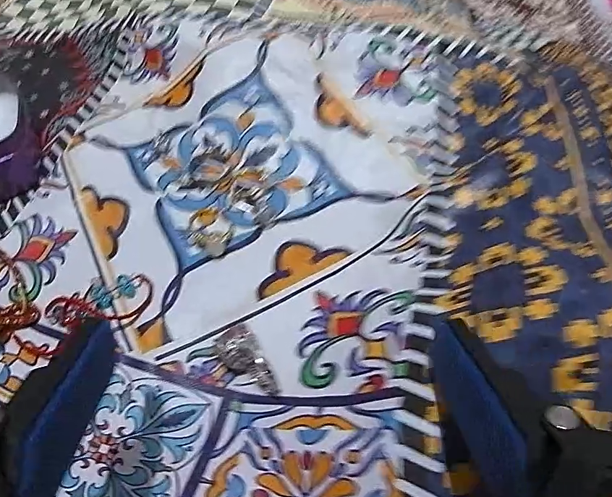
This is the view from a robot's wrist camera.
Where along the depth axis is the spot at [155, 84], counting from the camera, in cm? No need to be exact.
That's 24 cm.
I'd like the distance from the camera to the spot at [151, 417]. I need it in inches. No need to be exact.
Approximately 6 in.
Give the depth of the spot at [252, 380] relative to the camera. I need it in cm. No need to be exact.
It's about 15 cm away.
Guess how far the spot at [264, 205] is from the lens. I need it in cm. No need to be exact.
It's about 20 cm away.
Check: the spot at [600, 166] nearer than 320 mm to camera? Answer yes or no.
Yes.
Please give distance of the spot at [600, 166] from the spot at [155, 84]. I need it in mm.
Around 237 mm, point to point.
